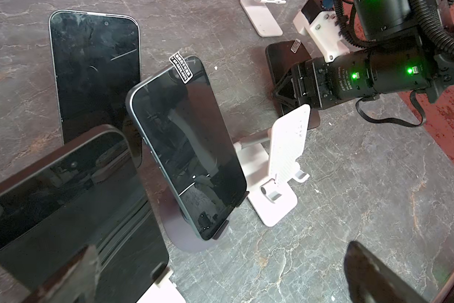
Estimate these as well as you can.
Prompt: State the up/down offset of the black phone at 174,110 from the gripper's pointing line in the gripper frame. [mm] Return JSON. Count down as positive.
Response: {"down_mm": -6}

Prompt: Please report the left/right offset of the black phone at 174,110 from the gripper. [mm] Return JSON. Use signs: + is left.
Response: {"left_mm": 34}

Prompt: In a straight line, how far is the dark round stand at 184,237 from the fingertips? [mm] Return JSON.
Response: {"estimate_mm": 206}

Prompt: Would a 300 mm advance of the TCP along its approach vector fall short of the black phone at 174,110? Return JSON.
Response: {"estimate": false}

